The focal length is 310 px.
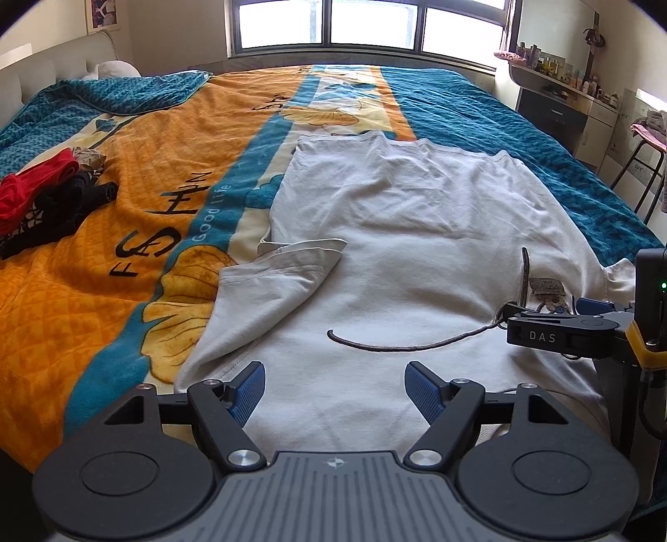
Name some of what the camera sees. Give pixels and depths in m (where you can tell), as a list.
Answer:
- cream shirt (395, 232): 0.323 m
- stool (652, 139)

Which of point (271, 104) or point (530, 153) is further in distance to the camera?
point (271, 104)

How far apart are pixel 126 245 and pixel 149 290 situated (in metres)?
0.095

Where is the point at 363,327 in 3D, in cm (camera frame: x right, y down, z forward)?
(2.0, 2.6, 23.1)

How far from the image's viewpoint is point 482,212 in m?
0.352

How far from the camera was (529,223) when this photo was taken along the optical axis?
33.5cm

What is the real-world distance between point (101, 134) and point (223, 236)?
3.089 ft

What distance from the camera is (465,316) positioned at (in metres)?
0.248

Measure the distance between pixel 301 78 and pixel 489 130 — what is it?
73.8 centimetres

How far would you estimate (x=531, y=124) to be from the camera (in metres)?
0.641

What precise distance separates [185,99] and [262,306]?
1178 millimetres

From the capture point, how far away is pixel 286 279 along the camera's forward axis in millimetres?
252

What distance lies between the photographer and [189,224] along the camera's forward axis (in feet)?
1.111

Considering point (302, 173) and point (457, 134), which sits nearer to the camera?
point (302, 173)

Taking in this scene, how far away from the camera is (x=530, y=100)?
1346mm

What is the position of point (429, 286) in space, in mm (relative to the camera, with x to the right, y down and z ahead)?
(82, -6, 270)

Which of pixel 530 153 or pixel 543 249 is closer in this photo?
pixel 543 249

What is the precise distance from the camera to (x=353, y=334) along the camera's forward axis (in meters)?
0.223
